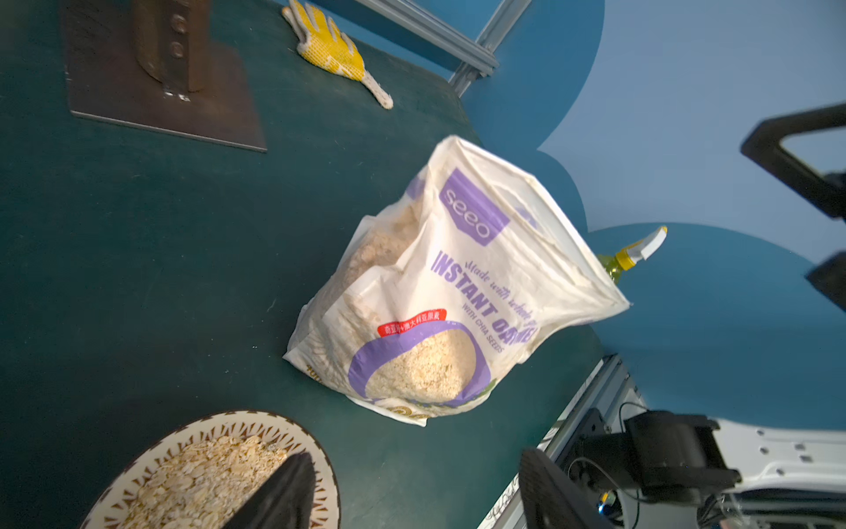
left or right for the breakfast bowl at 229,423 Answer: To grasp the breakfast bowl at 229,423, the jaws have to slide left.
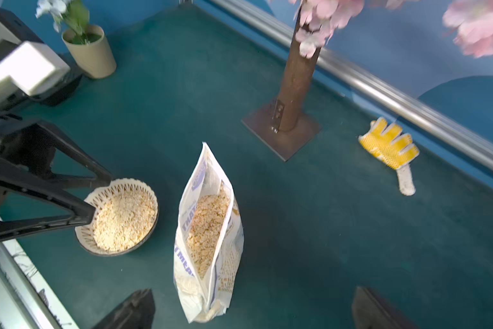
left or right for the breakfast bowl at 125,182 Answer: To grasp the breakfast bowl at 125,182, the jaws have to slide left.
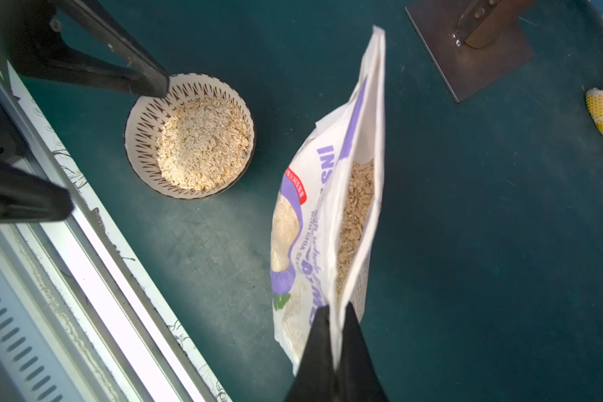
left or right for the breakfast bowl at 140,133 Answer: To grasp the breakfast bowl at 140,133, the jaws have to slide left.
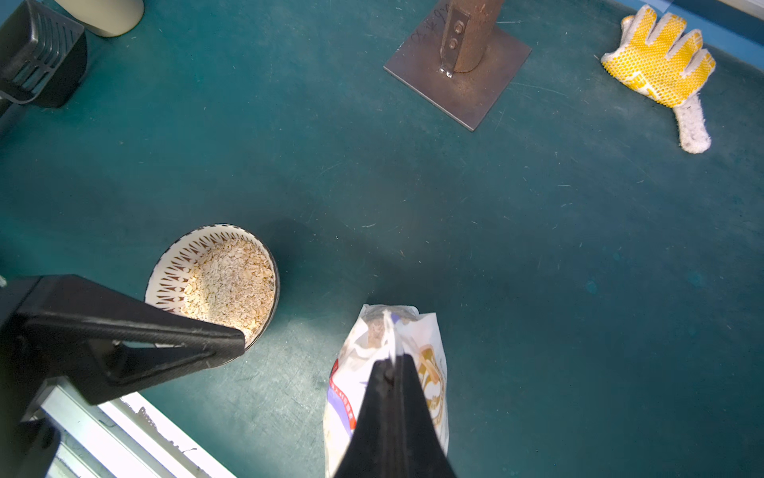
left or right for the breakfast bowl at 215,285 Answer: To grasp the breakfast bowl at 215,285, the jaws have to slide left.
